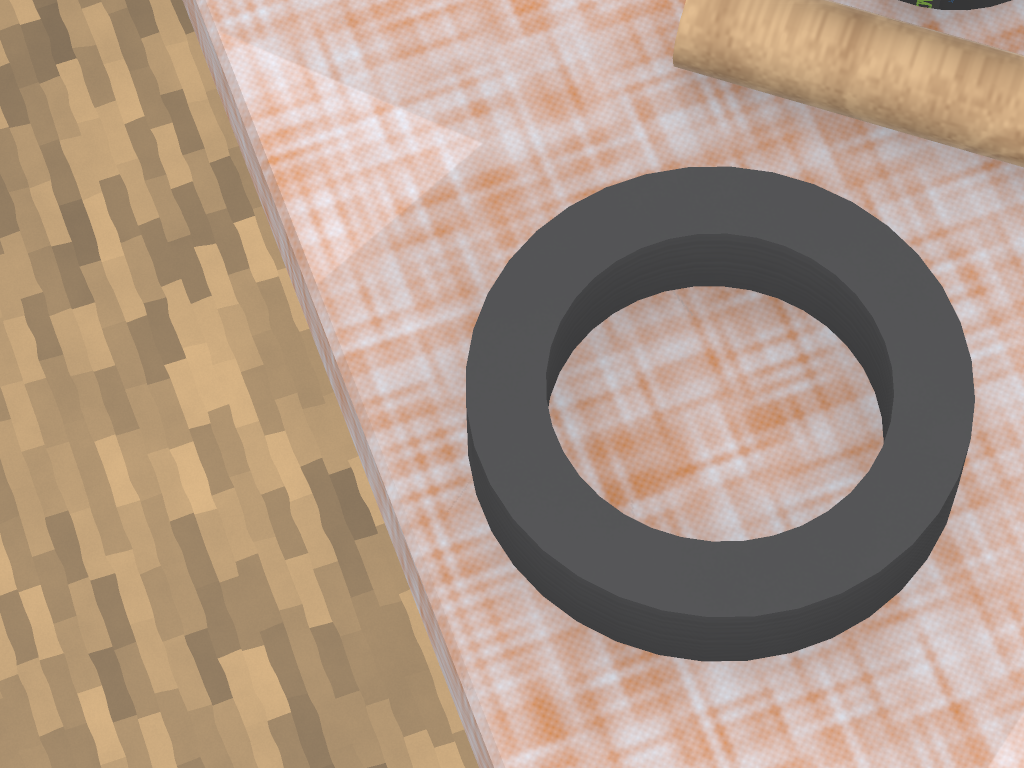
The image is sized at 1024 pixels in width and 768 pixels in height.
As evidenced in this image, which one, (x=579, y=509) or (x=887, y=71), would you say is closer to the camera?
(x=579, y=509)

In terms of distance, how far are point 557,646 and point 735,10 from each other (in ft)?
0.514

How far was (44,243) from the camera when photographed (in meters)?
1.555

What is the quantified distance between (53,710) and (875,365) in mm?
781

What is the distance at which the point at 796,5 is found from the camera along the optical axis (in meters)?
0.758

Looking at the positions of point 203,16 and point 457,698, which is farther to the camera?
point 203,16

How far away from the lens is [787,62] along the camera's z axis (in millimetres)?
757

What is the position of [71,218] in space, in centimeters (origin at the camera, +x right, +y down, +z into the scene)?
(-21.0, -7.9, 156.2)

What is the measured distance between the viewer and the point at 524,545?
0.704 meters

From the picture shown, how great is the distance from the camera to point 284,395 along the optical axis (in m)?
1.517

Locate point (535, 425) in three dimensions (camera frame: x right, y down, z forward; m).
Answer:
(0.005, 0.009, 0.709)

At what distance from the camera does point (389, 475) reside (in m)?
0.731

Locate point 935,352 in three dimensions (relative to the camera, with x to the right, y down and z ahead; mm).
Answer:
(93, -7, 717)

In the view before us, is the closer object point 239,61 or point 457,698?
point 457,698

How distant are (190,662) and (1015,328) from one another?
0.766 meters

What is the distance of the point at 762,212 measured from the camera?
734 mm

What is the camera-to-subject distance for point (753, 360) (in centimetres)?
74.4

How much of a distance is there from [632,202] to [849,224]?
49mm

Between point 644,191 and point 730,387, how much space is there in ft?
0.159

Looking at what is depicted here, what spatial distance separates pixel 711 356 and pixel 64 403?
812 mm

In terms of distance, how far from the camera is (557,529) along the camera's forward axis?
2.289 ft
